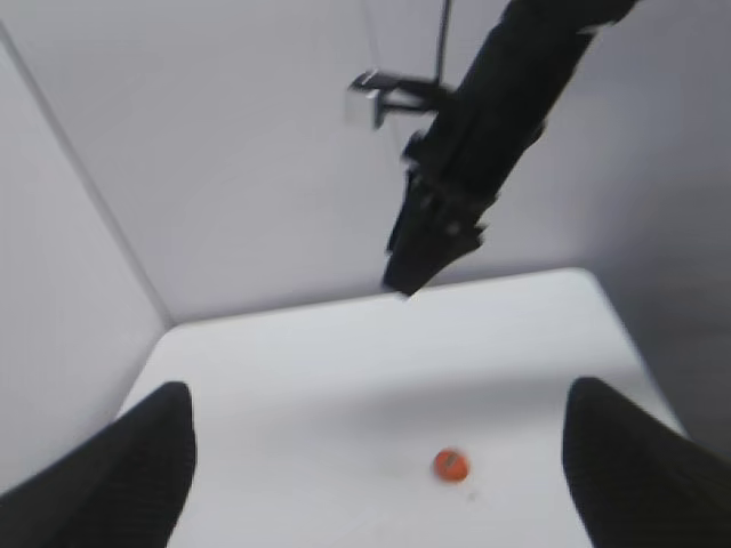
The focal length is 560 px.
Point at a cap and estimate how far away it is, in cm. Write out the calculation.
Pixel: (451, 464)
Endpoints: (433, 462), (470, 469)
Span in the image = sqrt((470 - 433)^2 + (469 - 462)^2) = 38 px
True span: about 3.2 cm
Distance from the camera = focal length * true span / span in the image = 560 * 3.2 / 38 = 47.2 cm
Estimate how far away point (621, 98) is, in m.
0.581
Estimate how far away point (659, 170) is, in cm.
61.9
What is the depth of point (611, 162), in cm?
61.9
